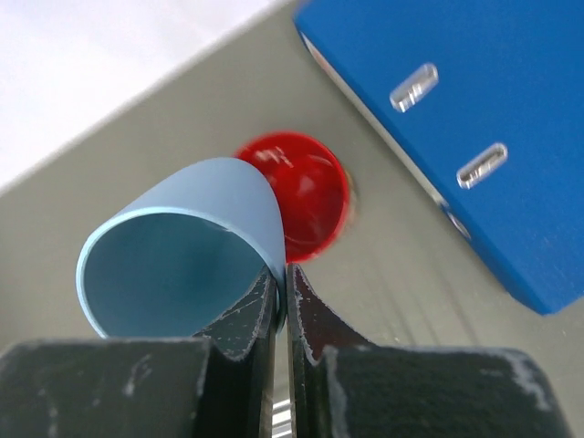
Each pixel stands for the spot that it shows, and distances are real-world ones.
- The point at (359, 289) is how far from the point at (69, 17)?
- 14.1in
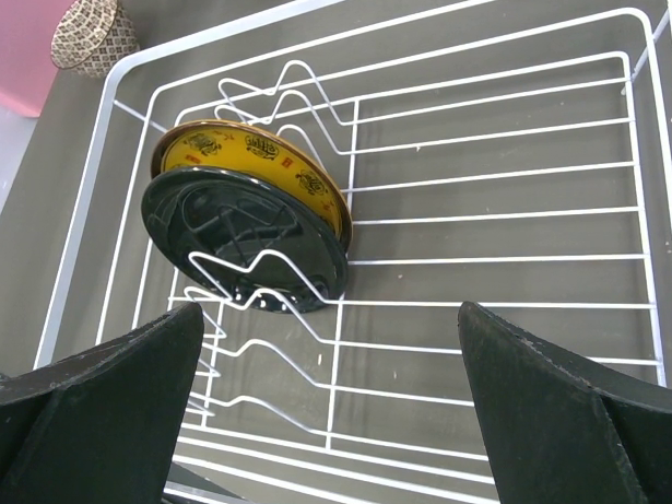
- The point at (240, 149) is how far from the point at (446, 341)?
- 7.5in
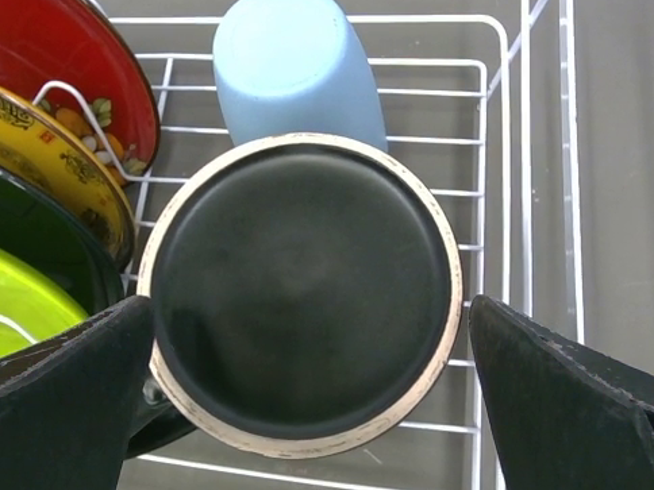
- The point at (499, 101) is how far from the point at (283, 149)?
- 7.3in
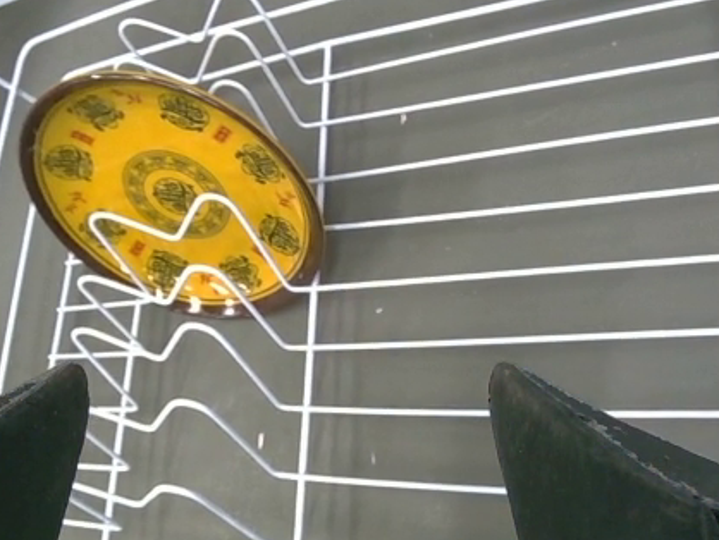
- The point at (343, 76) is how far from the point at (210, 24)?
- 4.4in
